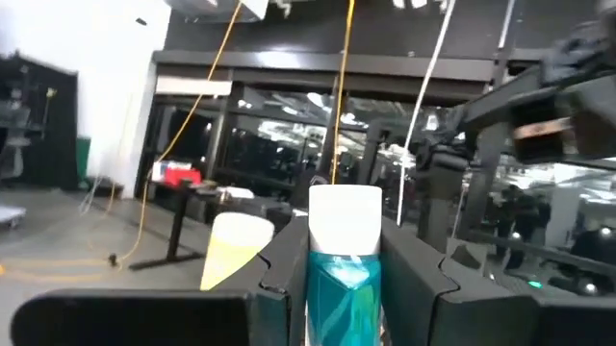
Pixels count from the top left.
From the camera, how far is the spot at (198,213)? 4.44 metres
At what distance from the camera does the spot at (186,235) appear? 3.79 metres
depth of the spot at (279,217) 2.12 metres
Measure the straight-line distance from the white cap at (344,213) to the spot at (279,217). 2.06 metres
Guess how far the white cap at (344,213) is from the lens. 0.09 metres
What's nearer the camera in this picture, the spot at (242,21) or the spot at (551,244)? the spot at (551,244)
quick check: the spot at (41,182) or the spot at (531,143) closer to cam? the spot at (531,143)
Tell me the distance between the spot at (41,182) and the spot at (531,143). 5.26 metres
